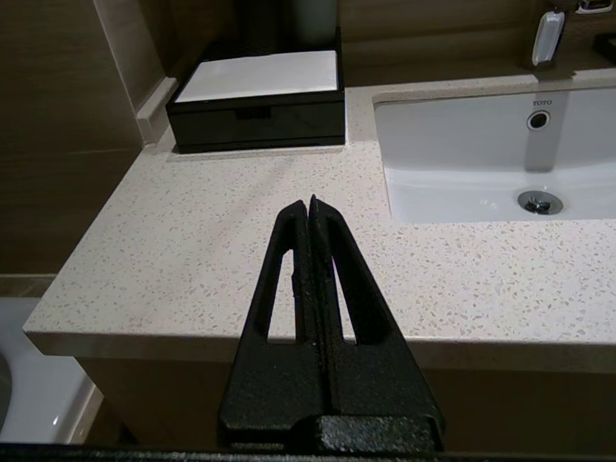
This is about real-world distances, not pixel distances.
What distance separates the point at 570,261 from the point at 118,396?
461mm

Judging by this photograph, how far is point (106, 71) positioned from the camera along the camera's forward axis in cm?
49.7

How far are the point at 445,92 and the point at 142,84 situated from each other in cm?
43.4

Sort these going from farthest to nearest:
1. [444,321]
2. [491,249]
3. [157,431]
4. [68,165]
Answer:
[68,165] → [157,431] → [491,249] → [444,321]

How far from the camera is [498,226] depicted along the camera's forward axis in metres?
0.392

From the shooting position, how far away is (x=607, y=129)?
2.129 feet

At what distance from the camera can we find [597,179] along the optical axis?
0.672 metres

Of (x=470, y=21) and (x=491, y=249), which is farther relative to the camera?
(x=470, y=21)

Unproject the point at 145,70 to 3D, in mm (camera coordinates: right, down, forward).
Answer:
(-228, -225, 569)

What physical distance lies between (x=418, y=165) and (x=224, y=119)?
34.1 centimetres

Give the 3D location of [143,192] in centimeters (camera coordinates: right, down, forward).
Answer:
(-19.4, -4.5, 47.7)

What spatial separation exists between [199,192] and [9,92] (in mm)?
306

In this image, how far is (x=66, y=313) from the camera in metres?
0.347

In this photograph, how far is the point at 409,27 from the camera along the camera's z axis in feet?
2.237

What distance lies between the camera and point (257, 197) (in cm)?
45.5

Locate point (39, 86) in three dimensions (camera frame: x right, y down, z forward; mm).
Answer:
(-347, -187, 512)

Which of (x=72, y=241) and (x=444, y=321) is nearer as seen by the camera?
(x=444, y=321)

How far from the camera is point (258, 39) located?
59.5 cm

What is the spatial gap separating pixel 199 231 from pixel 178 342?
125 mm

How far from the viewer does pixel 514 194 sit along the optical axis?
2.192 feet

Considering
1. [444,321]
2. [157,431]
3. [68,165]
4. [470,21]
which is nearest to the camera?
[444,321]

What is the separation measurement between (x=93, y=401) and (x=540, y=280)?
56.2 centimetres
